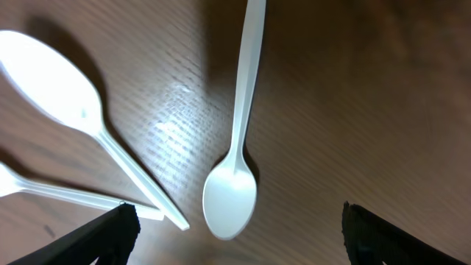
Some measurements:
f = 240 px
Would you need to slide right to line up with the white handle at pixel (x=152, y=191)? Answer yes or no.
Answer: No
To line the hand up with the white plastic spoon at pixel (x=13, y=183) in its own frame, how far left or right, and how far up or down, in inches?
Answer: 6.6 inches left, 1.5 inches down
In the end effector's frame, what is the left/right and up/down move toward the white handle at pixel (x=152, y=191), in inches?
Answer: 2.5 inches left, 1.8 inches down
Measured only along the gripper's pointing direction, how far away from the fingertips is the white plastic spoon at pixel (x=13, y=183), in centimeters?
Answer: Approximately 7.0 centimeters
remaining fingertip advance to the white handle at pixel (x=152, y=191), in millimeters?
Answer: Approximately 71 millimeters
